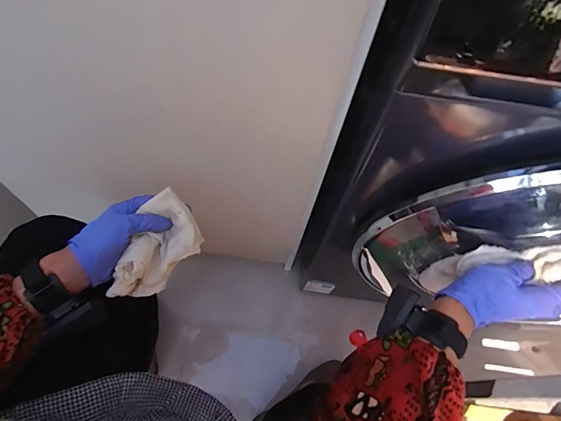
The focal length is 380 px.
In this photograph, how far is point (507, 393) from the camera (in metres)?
0.517

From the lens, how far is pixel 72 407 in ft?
1.471

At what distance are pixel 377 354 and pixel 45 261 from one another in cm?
38.8

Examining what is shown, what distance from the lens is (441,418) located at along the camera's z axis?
37.4cm

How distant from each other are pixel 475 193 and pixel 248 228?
0.709 m

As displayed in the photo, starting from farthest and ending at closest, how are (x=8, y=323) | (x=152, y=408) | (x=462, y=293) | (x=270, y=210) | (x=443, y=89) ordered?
(x=270, y=210) > (x=152, y=408) > (x=462, y=293) > (x=8, y=323) > (x=443, y=89)

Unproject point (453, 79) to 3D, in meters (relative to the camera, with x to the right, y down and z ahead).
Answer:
(0.143, -0.109, 0.322)

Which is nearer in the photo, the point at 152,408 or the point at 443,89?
the point at 443,89

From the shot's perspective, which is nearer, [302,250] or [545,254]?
[545,254]

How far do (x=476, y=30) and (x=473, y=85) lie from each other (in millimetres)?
219

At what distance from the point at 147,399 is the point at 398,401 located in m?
0.313

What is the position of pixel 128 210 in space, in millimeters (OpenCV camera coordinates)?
(-190, 0, 474)

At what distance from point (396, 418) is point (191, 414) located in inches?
10.62

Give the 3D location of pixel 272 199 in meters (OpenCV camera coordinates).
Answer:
(-0.022, -0.030, 1.037)

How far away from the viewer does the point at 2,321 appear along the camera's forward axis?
38.2 centimetres

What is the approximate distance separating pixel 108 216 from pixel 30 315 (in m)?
0.134

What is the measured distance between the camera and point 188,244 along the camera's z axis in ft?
1.529

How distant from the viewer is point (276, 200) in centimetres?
103.4

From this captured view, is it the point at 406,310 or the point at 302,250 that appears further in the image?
the point at 302,250

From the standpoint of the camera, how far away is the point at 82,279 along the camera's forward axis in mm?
437

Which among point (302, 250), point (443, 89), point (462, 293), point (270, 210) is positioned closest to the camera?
point (443, 89)

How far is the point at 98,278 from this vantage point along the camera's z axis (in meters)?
0.450

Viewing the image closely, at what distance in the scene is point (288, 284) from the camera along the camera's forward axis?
120.7 centimetres
